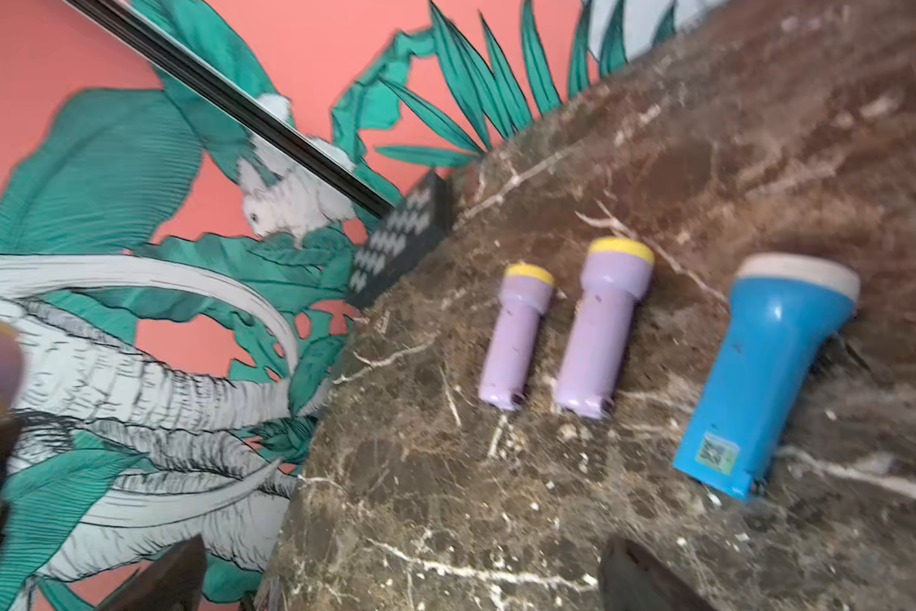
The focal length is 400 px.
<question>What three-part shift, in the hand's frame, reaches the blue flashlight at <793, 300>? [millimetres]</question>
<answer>right by 192 millimeters; up by 14 millimeters; forward by 120 millimeters</answer>
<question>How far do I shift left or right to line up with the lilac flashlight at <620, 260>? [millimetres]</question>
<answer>right by 155 millimeters</answer>
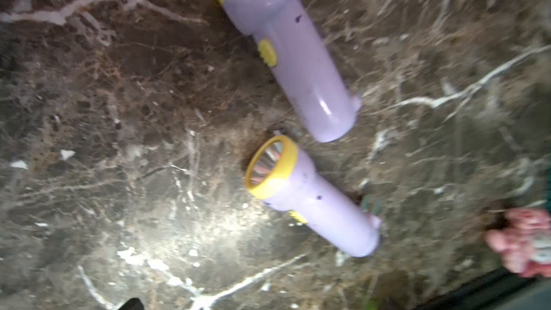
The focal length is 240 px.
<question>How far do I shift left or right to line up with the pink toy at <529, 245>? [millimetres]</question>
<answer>right by 287 millimeters</answer>
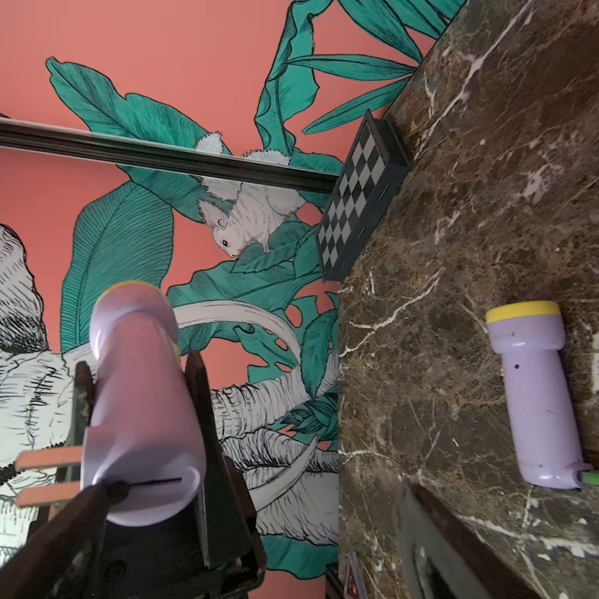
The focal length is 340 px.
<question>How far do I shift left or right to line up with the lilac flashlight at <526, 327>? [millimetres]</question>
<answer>right by 198 millimeters</answer>
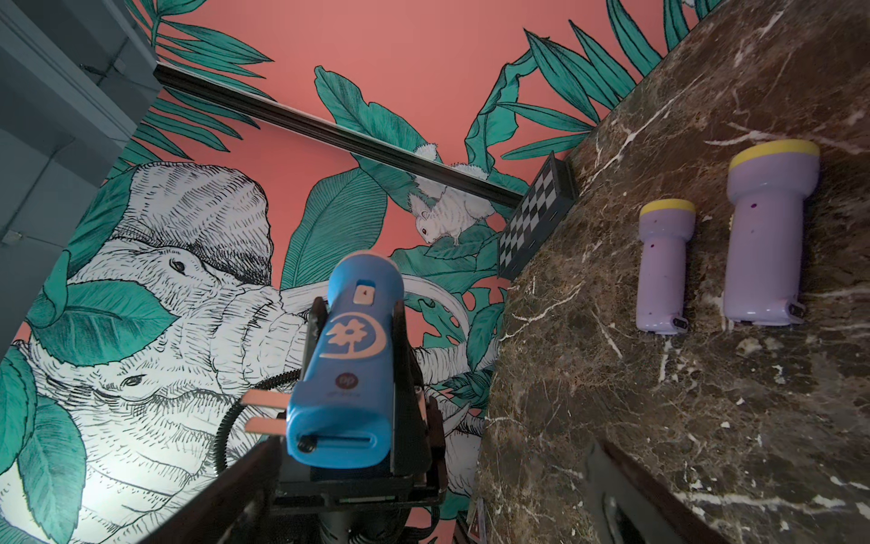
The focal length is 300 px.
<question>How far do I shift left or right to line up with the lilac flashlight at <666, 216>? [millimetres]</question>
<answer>right by 226 millimeters</answer>
